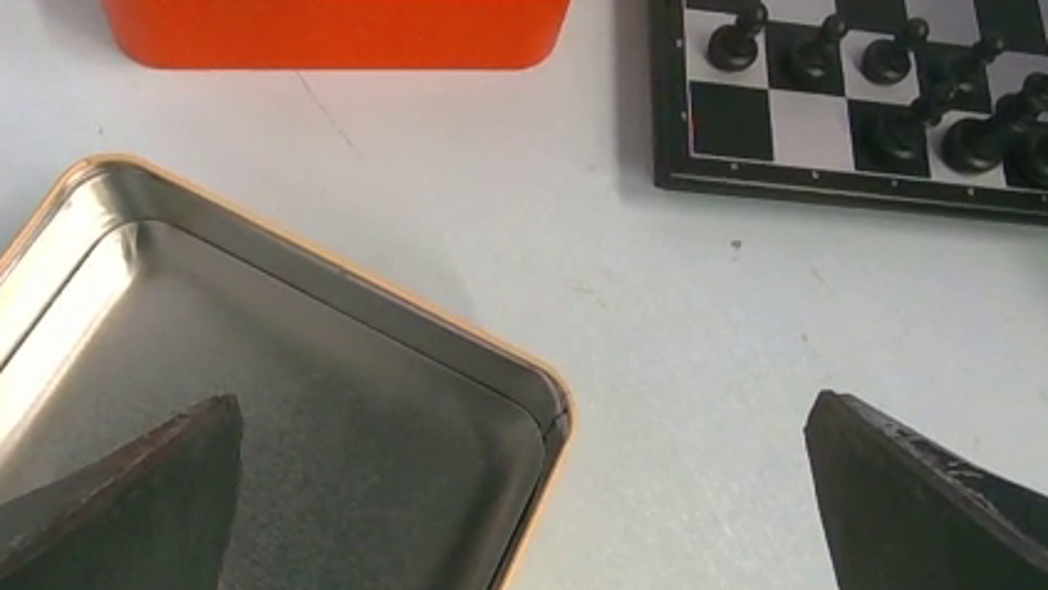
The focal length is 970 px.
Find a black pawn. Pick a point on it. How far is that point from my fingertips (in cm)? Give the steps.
Where the fingertips would meet: pixel (524, 392), depth ≈ 14.9 cm
Black pawn: pixel (734, 45), depth ≈ 40.3 cm
Ahead = object depth - fingertip depth = 40.3 - 14.9 = 25.4 cm
Right of the fingertips ≈ 8.4 cm
Down from the fingertips ≈ -11.4 cm
Distance = sqrt(ahead^2 + right^2 + down^2) = sqrt(25.4^2 + 8.4^2 + (-11.4)^2) = 29.1 cm
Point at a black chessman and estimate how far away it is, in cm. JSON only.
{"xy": [977, 145], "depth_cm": 40.2}
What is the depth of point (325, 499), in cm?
33.3
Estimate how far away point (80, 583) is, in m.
0.098
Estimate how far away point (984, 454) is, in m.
0.389
